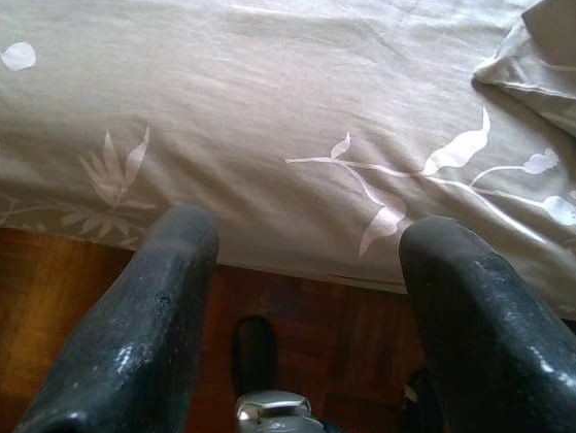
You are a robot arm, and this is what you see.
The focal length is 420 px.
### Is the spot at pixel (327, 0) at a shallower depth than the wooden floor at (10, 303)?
Yes

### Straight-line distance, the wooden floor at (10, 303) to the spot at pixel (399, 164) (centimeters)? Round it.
Roughly 71 cm

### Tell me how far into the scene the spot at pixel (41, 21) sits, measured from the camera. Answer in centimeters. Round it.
Roughly 27 cm

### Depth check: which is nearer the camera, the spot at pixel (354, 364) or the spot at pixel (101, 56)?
The spot at pixel (101, 56)

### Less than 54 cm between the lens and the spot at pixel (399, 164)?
Yes

